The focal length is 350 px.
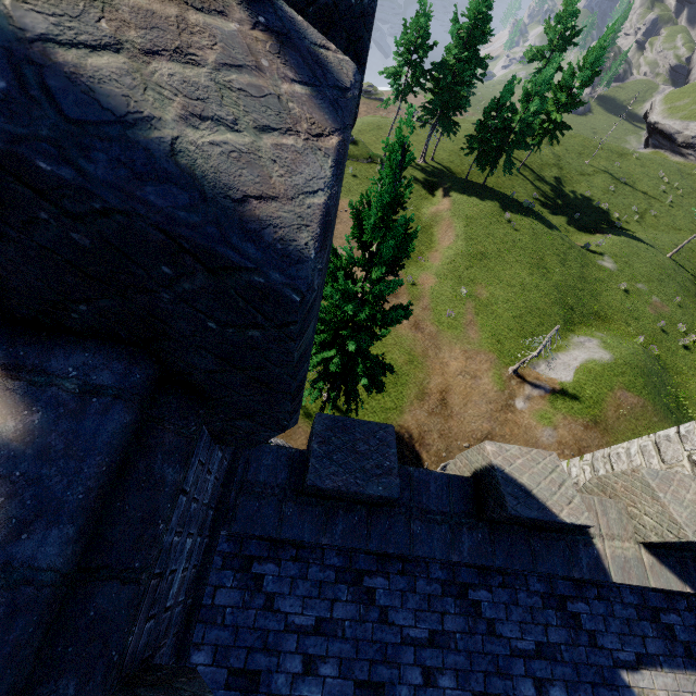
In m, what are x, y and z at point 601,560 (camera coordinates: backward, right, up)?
(-5.90, 4.31, -3.61)

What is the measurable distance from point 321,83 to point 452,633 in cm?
837

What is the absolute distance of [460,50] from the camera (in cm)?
2795

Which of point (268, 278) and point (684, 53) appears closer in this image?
point (268, 278)

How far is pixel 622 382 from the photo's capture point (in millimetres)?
21078

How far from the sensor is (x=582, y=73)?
30.2 m

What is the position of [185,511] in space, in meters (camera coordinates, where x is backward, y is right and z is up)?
(-1.94, -0.91, -0.91)

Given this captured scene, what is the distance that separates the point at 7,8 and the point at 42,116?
0.29 metres

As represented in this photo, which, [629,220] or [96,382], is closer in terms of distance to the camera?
[96,382]

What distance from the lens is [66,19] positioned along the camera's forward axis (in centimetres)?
80

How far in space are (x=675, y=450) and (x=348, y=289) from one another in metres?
8.95

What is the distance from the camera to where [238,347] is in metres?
1.16

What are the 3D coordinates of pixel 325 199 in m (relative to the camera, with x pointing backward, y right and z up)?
(-1.08, -0.07, 0.46)

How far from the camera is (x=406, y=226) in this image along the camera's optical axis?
353 inches

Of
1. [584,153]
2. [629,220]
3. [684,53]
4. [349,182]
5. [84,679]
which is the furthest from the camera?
[684,53]

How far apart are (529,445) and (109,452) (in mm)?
21399

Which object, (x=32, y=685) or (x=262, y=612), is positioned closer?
(x=32, y=685)

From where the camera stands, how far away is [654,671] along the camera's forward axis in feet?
22.0

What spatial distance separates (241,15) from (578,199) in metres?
49.2

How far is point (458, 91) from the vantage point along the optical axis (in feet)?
106

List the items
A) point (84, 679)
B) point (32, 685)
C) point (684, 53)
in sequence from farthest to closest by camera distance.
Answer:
1. point (684, 53)
2. point (84, 679)
3. point (32, 685)

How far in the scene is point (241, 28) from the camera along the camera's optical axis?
1.18 metres

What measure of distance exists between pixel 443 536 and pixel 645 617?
5414mm
